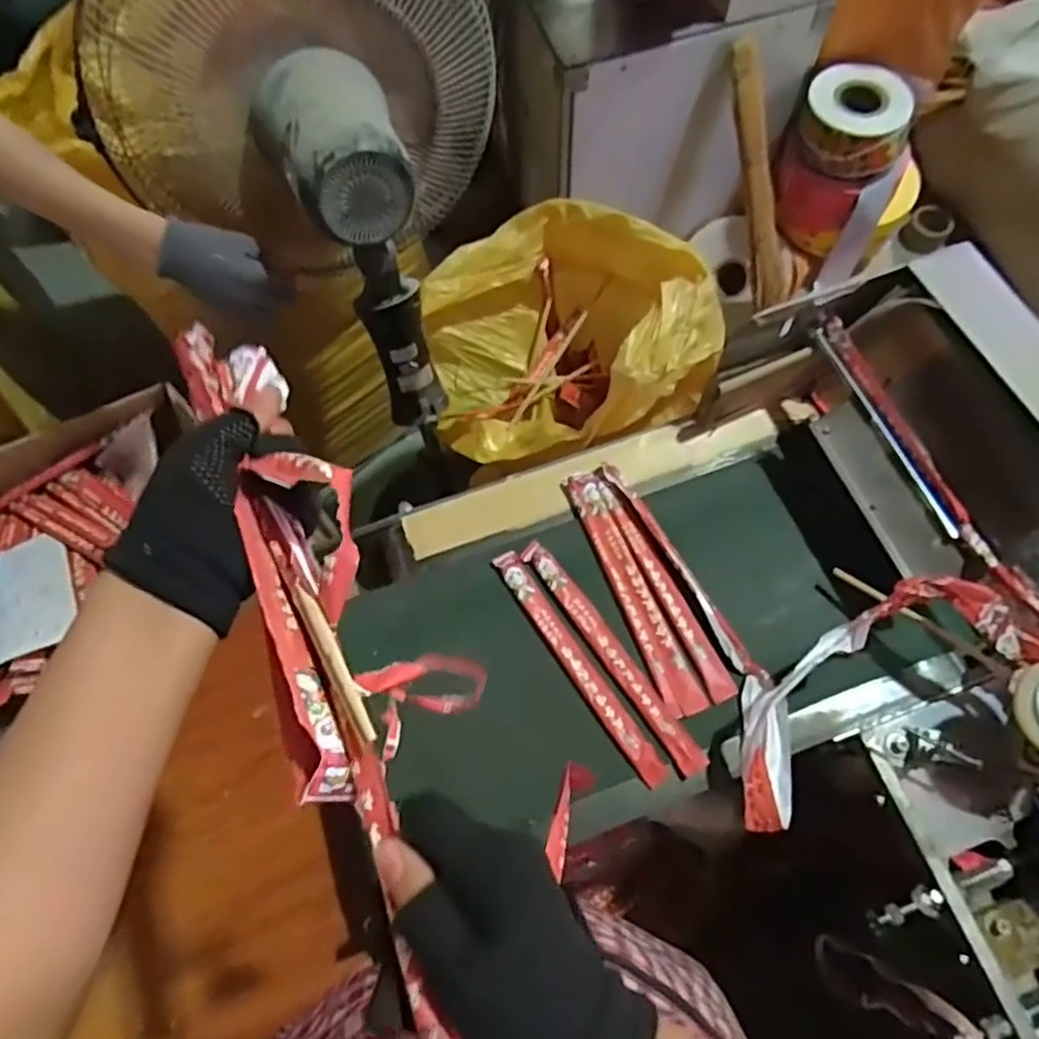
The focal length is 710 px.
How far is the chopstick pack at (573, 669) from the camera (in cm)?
78.6
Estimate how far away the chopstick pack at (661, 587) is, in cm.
82.7
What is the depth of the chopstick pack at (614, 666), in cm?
79.0
